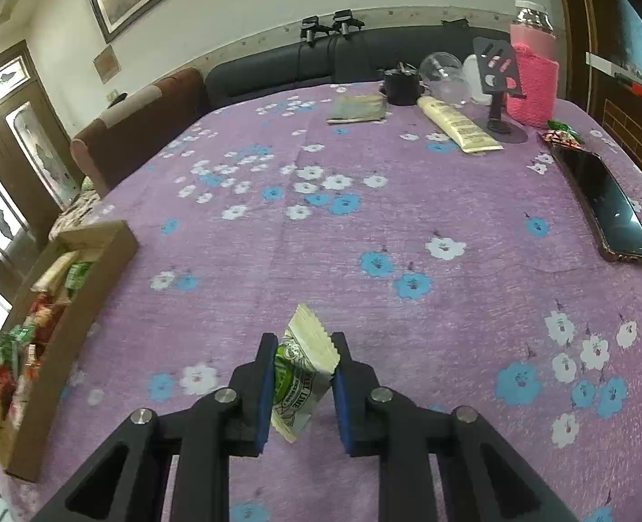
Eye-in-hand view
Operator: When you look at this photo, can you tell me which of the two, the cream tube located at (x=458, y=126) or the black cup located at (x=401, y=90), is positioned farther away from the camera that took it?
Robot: The black cup is further away.
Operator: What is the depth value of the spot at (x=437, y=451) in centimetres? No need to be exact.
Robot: Estimated at 6 cm.
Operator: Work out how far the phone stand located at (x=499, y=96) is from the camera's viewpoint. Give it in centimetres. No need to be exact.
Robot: I'd say 26 cm.
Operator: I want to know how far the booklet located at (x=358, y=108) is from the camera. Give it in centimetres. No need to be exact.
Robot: Around 38 cm.
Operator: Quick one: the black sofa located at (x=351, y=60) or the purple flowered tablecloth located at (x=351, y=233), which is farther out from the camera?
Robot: Probably the black sofa.
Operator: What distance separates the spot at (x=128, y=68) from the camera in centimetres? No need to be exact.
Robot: Around 144 cm.
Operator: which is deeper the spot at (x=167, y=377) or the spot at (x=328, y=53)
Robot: That's the spot at (x=328, y=53).
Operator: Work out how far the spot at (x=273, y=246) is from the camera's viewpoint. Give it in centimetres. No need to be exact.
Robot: Estimated at 21 cm.
